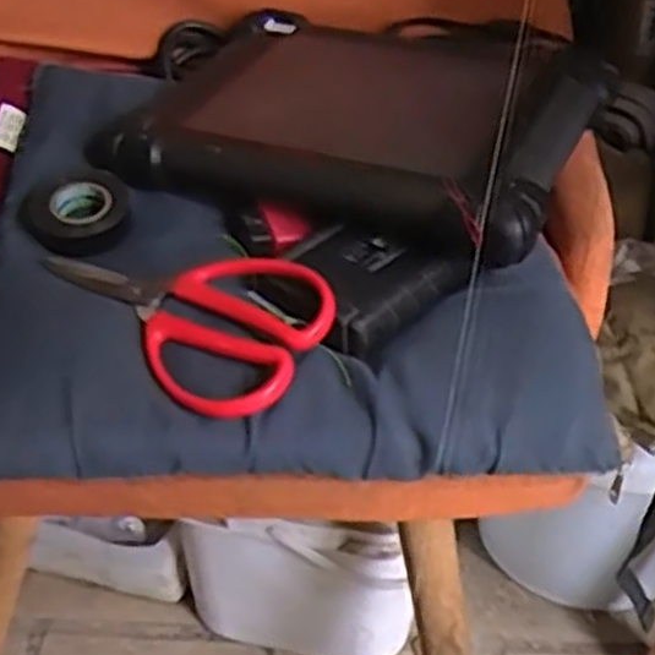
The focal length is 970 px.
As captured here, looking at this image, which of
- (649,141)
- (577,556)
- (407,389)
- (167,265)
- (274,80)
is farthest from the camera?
(577,556)

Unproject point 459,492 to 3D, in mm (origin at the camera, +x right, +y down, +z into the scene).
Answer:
(73, 91, 536)

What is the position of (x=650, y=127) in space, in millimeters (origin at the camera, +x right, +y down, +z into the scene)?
(258, -159, 769)

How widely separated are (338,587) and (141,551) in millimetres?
197

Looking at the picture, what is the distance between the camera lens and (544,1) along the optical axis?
0.69m

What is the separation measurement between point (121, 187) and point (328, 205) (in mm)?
132

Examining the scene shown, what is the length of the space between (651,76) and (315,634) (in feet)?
2.09

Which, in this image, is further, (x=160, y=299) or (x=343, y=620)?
(x=343, y=620)

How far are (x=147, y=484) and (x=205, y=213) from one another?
197 mm

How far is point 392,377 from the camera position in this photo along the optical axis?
1.726ft

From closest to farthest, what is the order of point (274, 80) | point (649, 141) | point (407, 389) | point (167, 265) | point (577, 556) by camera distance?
1. point (407, 389)
2. point (167, 265)
3. point (274, 80)
4. point (649, 141)
5. point (577, 556)

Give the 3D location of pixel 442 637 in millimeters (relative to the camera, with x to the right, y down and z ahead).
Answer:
(79, 212, 672)

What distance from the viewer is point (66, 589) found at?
0.96 meters

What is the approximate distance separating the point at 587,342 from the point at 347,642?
1.403 feet

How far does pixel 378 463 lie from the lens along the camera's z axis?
0.51 m

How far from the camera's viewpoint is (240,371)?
0.53 meters

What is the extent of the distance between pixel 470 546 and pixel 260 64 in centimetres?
53.6

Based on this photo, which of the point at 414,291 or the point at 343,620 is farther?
the point at 343,620

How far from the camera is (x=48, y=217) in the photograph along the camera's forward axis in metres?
0.61

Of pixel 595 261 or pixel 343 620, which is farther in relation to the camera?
pixel 343 620

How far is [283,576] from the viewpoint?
796 millimetres

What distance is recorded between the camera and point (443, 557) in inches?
25.70

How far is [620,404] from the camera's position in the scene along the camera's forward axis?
74.3cm
